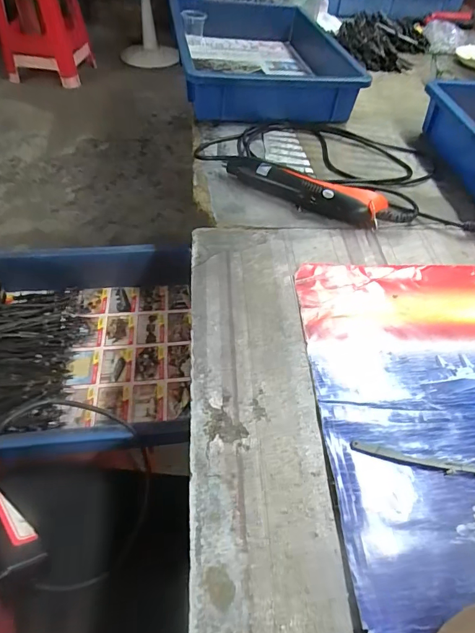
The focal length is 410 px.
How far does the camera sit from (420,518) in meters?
0.289

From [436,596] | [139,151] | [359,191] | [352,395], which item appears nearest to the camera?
[436,596]

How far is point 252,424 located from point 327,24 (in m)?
1.042

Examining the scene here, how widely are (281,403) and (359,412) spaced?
63 mm

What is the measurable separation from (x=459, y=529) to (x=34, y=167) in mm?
1959

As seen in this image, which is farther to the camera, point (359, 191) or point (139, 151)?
point (139, 151)

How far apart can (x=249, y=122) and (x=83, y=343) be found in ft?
1.384

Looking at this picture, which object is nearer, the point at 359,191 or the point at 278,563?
the point at 278,563

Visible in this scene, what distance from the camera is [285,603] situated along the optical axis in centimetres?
25.8

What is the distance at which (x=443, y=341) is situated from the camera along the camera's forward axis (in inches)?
15.32

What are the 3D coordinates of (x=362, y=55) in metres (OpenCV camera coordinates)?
(0.251, -0.524, 0.799)

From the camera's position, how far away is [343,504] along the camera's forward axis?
290mm

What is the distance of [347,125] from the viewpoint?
2.127ft

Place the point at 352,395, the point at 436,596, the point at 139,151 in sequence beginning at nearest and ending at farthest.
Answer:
the point at 436,596 < the point at 352,395 < the point at 139,151

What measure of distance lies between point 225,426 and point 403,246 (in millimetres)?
301

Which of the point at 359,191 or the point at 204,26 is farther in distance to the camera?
the point at 204,26

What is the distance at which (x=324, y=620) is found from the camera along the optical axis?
9.97 inches

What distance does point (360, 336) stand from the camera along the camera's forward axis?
0.385 m

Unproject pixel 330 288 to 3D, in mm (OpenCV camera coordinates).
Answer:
(97, -29, 425)

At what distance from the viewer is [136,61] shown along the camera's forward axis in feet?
7.352

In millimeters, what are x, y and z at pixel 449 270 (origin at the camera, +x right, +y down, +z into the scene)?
(232, -51, 445)

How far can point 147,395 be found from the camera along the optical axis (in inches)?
21.35

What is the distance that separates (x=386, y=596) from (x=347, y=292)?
0.257 meters
